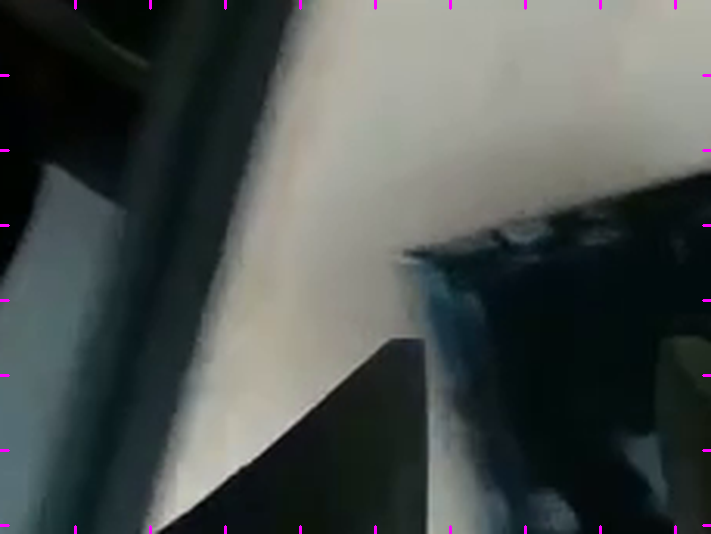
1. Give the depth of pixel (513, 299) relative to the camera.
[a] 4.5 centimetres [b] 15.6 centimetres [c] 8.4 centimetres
b
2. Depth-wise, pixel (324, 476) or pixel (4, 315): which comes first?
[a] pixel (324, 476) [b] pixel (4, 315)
a
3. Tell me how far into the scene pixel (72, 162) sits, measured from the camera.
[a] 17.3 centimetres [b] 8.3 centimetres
a
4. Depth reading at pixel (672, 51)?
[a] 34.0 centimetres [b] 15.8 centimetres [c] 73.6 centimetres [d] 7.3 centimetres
b
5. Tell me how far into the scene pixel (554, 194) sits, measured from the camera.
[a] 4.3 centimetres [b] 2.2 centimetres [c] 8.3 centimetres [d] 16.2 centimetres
d
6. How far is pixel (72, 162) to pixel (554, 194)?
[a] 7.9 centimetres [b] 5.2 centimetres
a
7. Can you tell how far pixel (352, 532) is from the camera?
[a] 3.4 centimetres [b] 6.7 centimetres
b
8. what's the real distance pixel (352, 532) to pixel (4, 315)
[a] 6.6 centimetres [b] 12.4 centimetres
b
